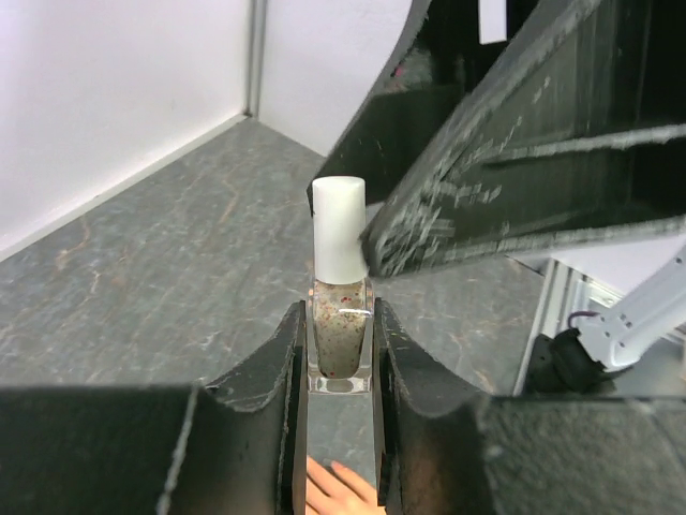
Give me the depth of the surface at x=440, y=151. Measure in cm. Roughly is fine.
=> 10 centimetres
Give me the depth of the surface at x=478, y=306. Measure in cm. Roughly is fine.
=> 72 centimetres
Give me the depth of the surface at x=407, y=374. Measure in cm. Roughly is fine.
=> 9 centimetres
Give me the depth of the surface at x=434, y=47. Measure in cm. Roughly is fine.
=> 15 centimetres
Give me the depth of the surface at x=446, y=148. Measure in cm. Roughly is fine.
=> 10 centimetres
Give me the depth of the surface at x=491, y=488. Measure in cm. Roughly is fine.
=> 4 centimetres
